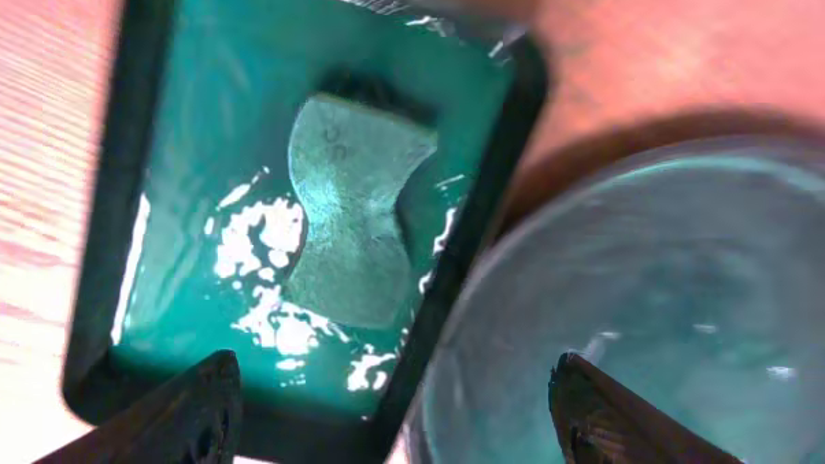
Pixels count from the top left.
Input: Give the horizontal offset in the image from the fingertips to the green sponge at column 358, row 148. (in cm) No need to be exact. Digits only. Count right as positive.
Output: -2
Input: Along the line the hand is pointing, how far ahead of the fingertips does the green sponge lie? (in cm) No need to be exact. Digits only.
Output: 14
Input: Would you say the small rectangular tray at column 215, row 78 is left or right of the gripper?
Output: left
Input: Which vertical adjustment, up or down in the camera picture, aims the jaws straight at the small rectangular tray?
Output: up
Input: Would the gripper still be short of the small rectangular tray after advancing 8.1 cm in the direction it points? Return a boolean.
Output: True
